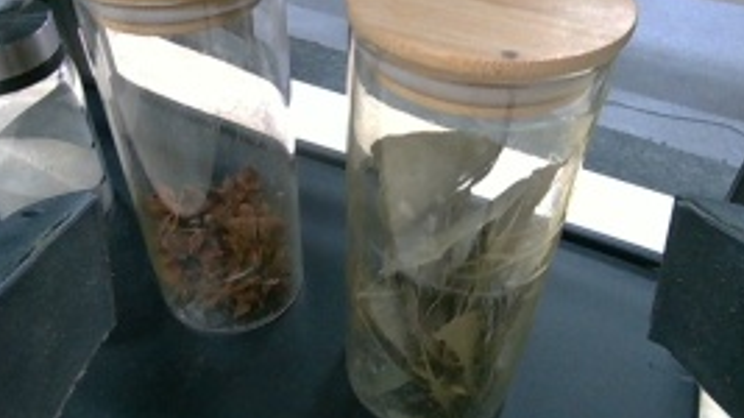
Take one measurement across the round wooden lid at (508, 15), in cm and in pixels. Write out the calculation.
Actual span ≈ 6.3 cm
Endpoints: (349, 15), (636, 15)
Apparent span = 636 - 349 = 287 px
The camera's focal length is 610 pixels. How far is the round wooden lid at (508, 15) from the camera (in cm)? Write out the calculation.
Depth = focal length × actual span / apparent span = 610 × 6.3 / 287 = 13.4 cm
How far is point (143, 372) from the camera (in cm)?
24.6
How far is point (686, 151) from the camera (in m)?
1.415
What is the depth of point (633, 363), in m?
0.244
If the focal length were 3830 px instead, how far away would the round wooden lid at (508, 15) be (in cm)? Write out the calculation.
Depth = focal length × actual span / apparent span = 3830 × 6.3 / 287 = 84.1 cm
